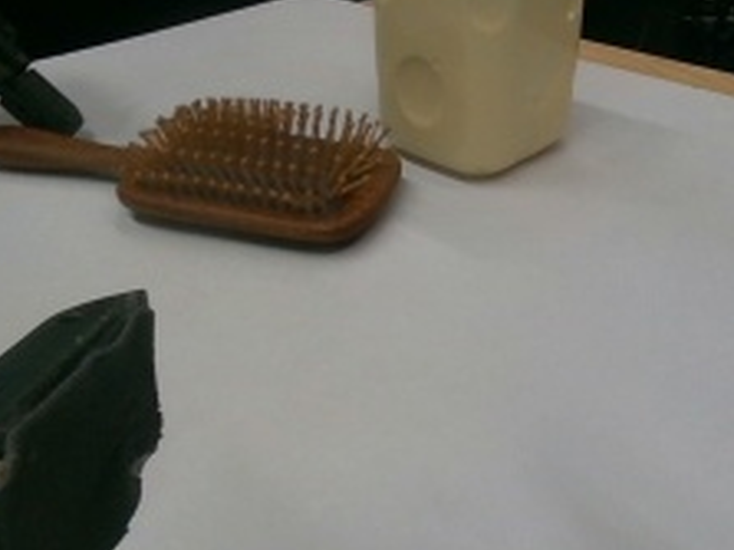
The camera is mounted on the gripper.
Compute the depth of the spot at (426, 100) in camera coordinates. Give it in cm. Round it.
Estimated at 34cm.
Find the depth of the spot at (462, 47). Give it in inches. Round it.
That's 12in.
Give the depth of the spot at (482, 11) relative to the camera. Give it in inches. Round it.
12in, roughly.
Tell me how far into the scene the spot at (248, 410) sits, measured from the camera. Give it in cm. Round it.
Its depth is about 23cm.
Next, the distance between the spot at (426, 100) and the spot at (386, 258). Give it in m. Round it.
It's about 0.09m.
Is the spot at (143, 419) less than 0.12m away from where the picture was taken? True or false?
true
